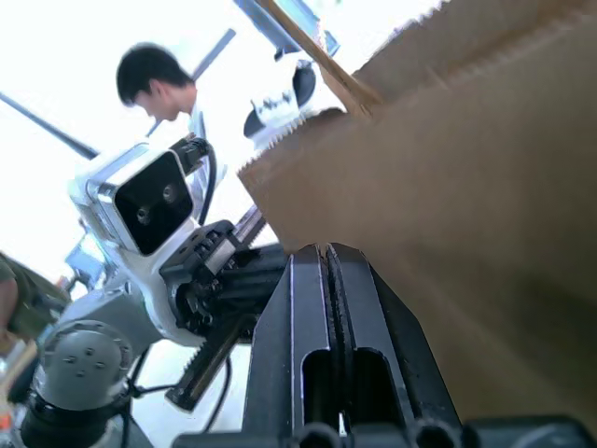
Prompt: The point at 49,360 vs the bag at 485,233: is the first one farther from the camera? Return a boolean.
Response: true

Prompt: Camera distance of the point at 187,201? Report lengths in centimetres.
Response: 17.9 centimetres

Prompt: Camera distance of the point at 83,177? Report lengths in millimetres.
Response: 151 millimetres

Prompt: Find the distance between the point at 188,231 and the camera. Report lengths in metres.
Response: 0.185 metres

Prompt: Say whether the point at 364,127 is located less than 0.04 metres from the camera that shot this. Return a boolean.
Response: false

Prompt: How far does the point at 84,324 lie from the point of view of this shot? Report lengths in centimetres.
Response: 21.7 centimetres

